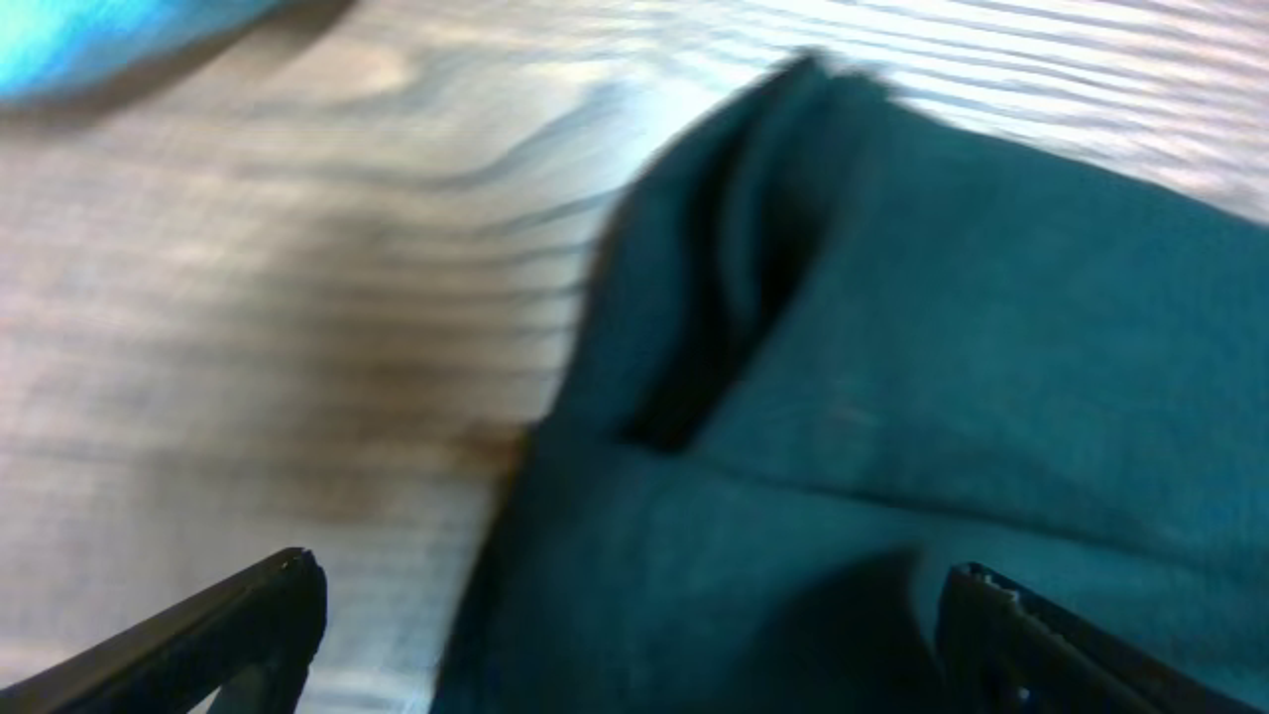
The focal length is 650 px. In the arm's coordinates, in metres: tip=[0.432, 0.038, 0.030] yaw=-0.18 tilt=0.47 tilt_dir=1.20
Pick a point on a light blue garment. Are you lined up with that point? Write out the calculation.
Light blue garment: at (72, 40)
Spot straight below the gripper: (615, 526)
Gap right in the image ≈ -0.083 m
Gap up in the image ≈ 0.080 m
Image right, in the arm's axes = (cos(yaw), sin(yaw)) = (cos(-0.18), sin(-0.18)) = (0.984, -0.179)
Image up, in the arm's axes = (-sin(yaw), cos(yaw)) = (0.179, 0.984)
Move = gap right * image right + gap up * image up = -0.083 * (0.984, -0.179) + 0.080 * (0.179, 0.984) = (-0.067, 0.094) m
New position = tip + move = (0.432, 0.038) + (-0.067, 0.094) = (0.365, 0.132) m
Distance to move = sqrt((-0.067)^2 + 0.094^2) = 0.115 m
Lined up (within 0.02 m)? 0.115 >= 0.02, so no
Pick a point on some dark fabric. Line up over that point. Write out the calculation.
Dark fabric: at (919, 373)
Spot straight below the gripper: (615, 526)
Gap right in the image ≈ 0.063 m
Gap up in the image ≈ 0.031 m
Image right, in the arm's axes = (cos(yaw), sin(yaw)) = (cos(-0.18), sin(-0.18)) = (0.984, -0.179)
Image up, in the arm's axes = (-sin(yaw), cos(yaw)) = (0.179, 0.984)
Move = gap right * image right + gap up * image up = 0.063 * (0.984, -0.179) + 0.031 * (0.179, 0.984) = (0.068, 0.019) m
New position = tip + move = (0.432, 0.038) + (0.068, 0.019) = (0.500, 0.057) m
Distance to move = sqrt(0.068^2 + 0.019^2) = 0.071 m
Lined up before the move (within 0.02 m)? 0.071 >= 0.02, so no
